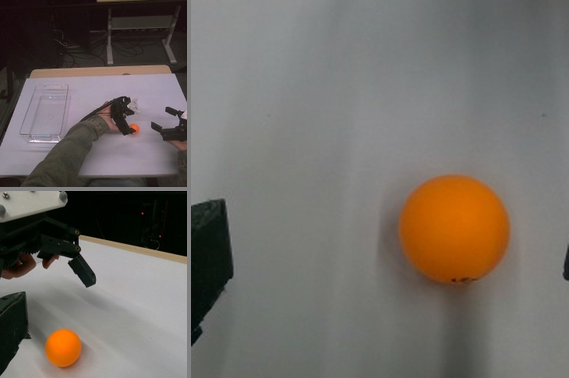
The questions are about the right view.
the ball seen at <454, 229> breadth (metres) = 0.039
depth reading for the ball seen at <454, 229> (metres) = 0.113
